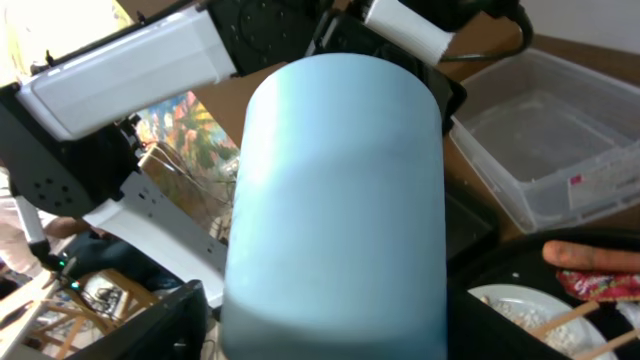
Q: Estimate the distance from the camera to the orange stick at (590, 254).
A: Looks like 0.366 m.
Q: Give me the depth of the point at (286, 201).
A: Maybe 0.079 m.
Q: Need to know if the point at (390, 283) is further from the camera than the point at (127, 184).
A: no
Q: Tell me the distance from the viewpoint to the point at (251, 153).
A: It's roughly 0.092 m from the lens.
Q: Out of the point at (606, 119) and the point at (299, 202), which is closer in?
A: The point at (299, 202) is closer.
Q: How long would a straight line from the orange stick at (590, 254) to the point at (251, 153) be?
A: It comes to 0.439 m.
Q: Estimate, in the real 3D scene, the distance from the point at (127, 184) to the point at (286, 201).
A: Somewhere around 0.336 m.
